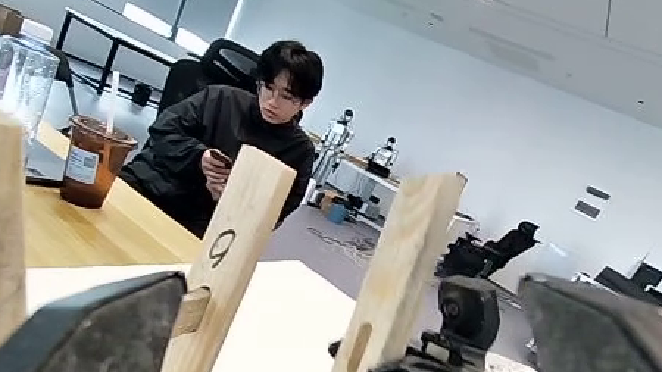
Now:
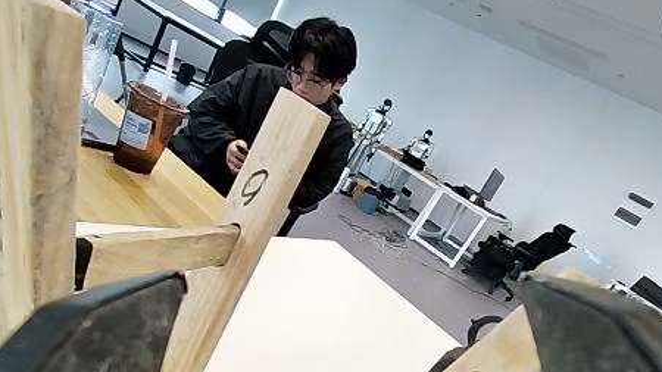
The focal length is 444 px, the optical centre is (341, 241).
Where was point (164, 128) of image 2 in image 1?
[112, 160]
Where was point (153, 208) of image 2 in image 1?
[105, 244]
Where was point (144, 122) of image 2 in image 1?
[90, 156]
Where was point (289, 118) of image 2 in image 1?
moved
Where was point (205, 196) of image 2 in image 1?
[163, 228]
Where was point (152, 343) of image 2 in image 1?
on the gripper
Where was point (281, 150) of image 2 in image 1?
moved
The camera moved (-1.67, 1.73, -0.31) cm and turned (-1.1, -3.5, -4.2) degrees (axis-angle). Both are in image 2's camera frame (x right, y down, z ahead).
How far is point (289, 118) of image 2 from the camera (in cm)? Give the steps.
Same point in image 1: it moved, so can't triangulate
Depth by eye ≈ 25.5 cm
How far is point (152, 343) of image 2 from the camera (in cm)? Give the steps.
Same point in image 1: it moves with the camera, so can't triangulate
Depth by eye ≈ 8.2 cm
